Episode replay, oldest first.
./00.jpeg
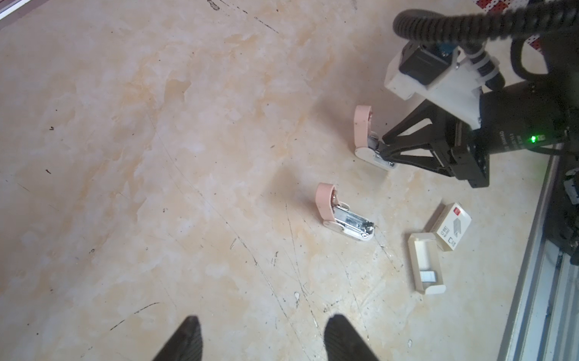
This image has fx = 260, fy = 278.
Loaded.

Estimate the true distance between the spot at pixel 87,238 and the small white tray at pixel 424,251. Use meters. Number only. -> 0.389
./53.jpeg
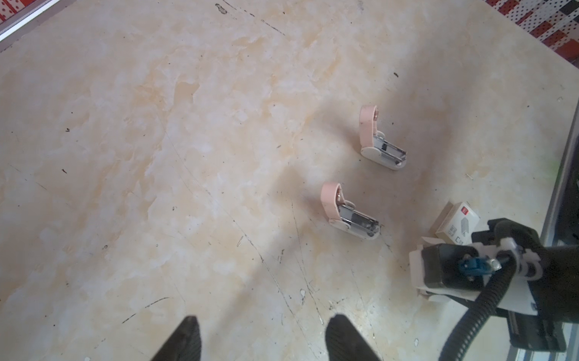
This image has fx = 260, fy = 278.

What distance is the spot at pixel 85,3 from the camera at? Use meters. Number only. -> 0.332
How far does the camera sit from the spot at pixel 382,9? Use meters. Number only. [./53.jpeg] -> 0.463
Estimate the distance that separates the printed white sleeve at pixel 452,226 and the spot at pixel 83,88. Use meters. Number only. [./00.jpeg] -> 0.486
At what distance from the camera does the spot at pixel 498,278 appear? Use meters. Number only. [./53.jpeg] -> 0.185
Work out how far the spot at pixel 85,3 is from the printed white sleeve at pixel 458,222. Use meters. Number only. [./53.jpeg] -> 0.569
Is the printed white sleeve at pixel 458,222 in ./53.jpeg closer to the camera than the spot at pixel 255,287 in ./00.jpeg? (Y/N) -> N
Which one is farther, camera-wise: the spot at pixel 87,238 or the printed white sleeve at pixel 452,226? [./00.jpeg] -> printed white sleeve at pixel 452,226
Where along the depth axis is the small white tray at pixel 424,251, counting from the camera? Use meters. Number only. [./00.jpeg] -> 0.342
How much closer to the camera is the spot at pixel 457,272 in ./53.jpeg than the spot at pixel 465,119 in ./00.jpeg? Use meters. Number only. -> 0.044
